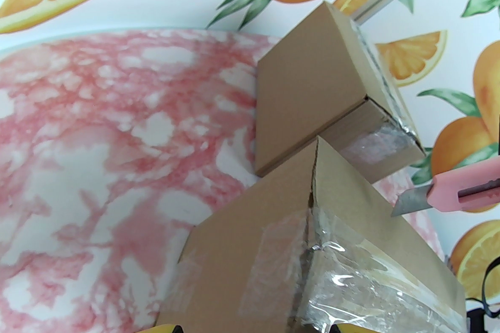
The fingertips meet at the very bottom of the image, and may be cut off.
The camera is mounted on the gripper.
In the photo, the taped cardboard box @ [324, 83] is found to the right of the gripper.
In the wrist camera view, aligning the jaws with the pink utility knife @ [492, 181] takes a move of 11.2 cm right and 4.7 cm up.
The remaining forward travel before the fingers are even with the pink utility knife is 2.0 cm.
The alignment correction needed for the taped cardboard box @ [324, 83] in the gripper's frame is 8.7 cm right and 6.2 cm up.
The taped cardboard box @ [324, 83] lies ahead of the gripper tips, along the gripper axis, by 23.6 cm.
